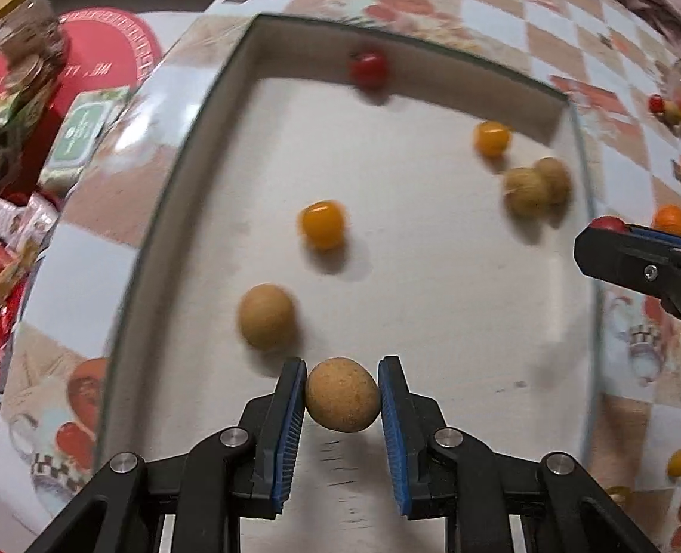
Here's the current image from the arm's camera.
> What's the distance to the surface at <611, 167> from the camera position (mm)? A rough figure will do. Use a full sentence.
The camera sees the surface at <611, 167> at a depth of 217 millimeters.
> Could you estimate how far the surface at <530, 394> is from the camera (mm)? A rough figure will do. Use a full sentence.
The surface at <530, 394> appears at a camera distance of 164 millimeters.
> How far into the scene is the surface at <248, 175>, counting from the camera (mm)? A rough figure will do. Use a full sentence.
The camera sees the surface at <248, 175> at a depth of 182 millimeters.
> How far away from the viewer does the surface at <504, 399> sit (mm)? A rough figure will do. Use a full sentence.
The distance between the camera and the surface at <504, 399> comes out to 162 millimeters.
> For my depth test, please say which of the surface at <351, 158> and the surface at <296, 407> is the farther object. Use a full sentence.
Out of the surface at <351, 158> and the surface at <296, 407>, the one further from the camera is the surface at <351, 158>.
> How far apart, point to point, are the surface at <261, 144> and the surface at <296, 407> (mm)? A rough figure will do. Use a full sentence.
From the surface at <261, 144> to the surface at <296, 407> it is 144 millimeters.
